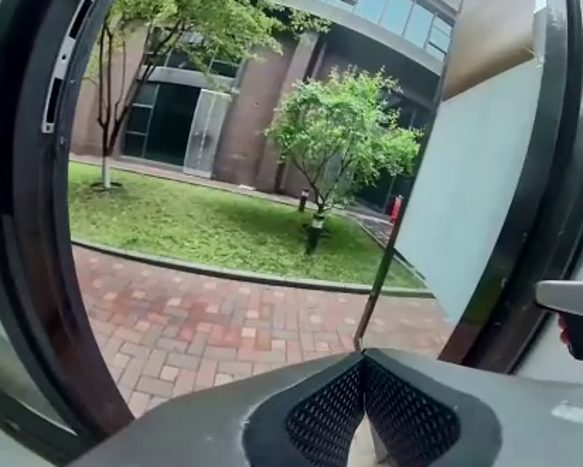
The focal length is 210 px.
how far past the point at <399, 154> is the point at <220, 191>, depth-wise
Report lengths in centimetres. Leave out the unit.
244
What distance separates the point at <462, 188> from the point at <348, 48>? Report lengths in centimetres. Leave out the unit.
729
What is the distance between the point at <190, 238> and the point at <220, 191>, measured point to point? Report lengths in centimetres. Leave out the unit.
292
what's the gap in depth from the point at <462, 188> to the point at <361, 145>
Report lengths in centimetres. Leave out the unit.
224
Checking: how far is the point at <285, 227> from my camera right now? Report lengths in centimetres. Leave out the unit.
364
How far back from the lens is the point at <190, 238>? Report lengths in centimetres. Leave out the unit.
248
